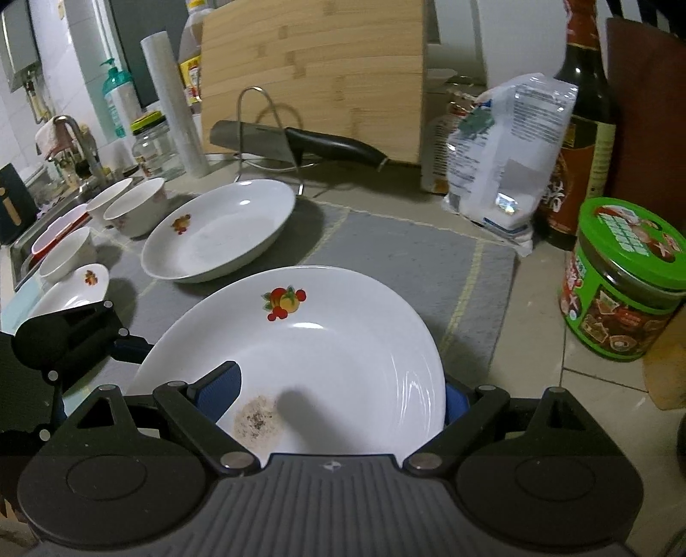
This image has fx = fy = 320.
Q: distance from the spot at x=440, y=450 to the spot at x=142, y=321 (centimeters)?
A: It comes to 29.8 cm.
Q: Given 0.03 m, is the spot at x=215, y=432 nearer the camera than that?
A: No
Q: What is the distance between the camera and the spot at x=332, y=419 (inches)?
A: It's about 5.7 in away.
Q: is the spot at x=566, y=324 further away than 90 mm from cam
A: Yes
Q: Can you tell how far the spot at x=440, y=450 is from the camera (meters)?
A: Somewhere near 0.060 m.
